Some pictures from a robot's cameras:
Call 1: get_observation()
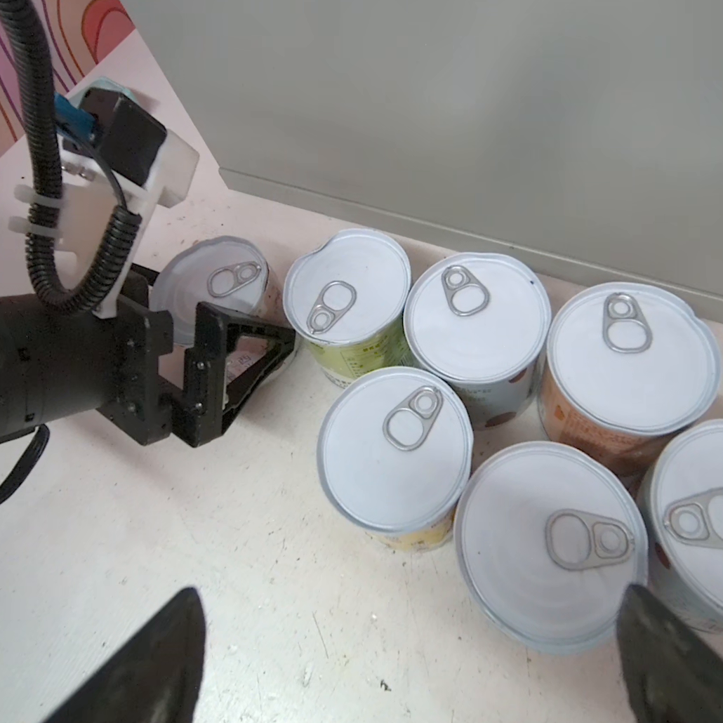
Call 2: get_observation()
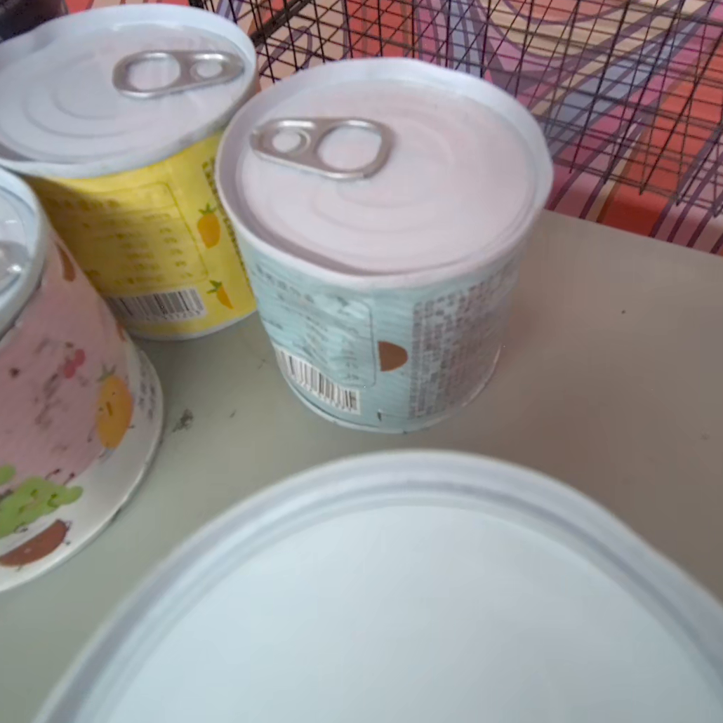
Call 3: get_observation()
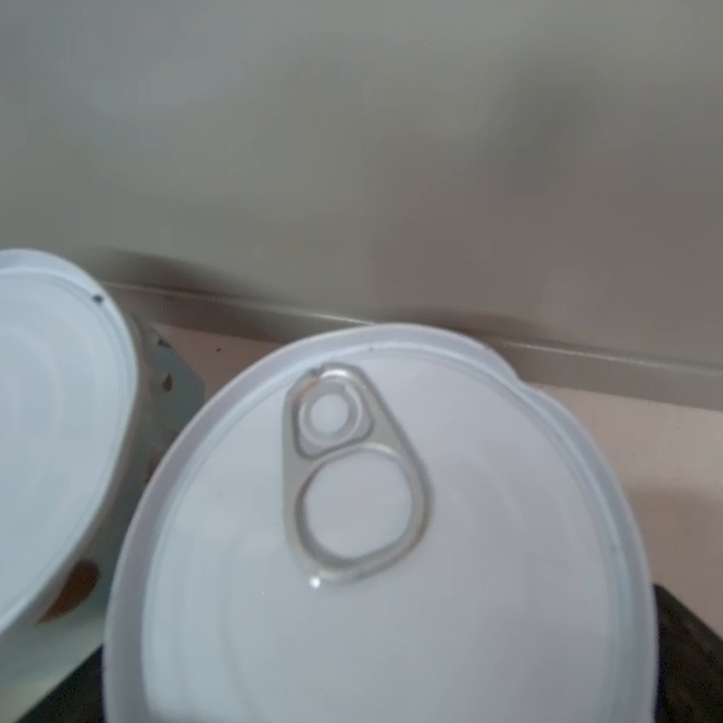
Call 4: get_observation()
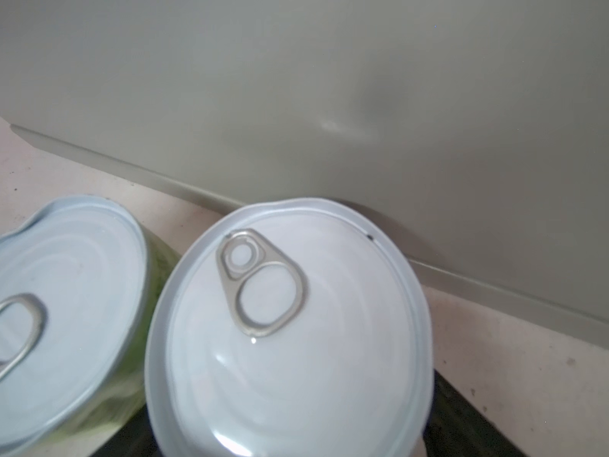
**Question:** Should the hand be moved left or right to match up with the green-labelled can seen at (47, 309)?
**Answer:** left

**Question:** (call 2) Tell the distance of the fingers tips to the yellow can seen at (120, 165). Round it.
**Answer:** 4 in

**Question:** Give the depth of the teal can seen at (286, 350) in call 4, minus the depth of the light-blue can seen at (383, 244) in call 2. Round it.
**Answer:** -1 in

